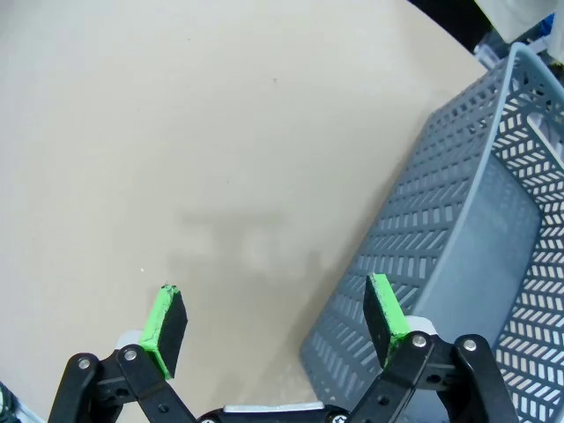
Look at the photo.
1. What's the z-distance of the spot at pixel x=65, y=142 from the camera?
224 mm, roughly.
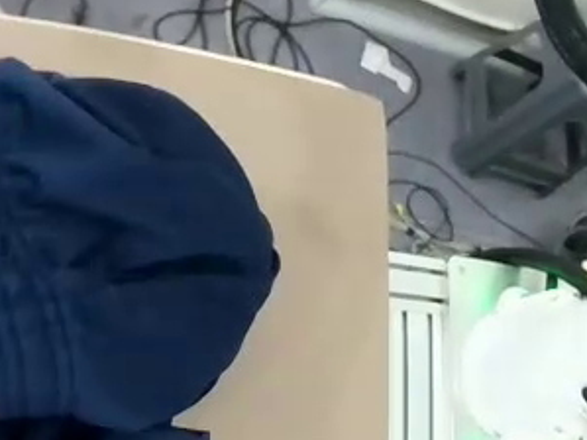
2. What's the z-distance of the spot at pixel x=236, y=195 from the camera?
340 mm, roughly.
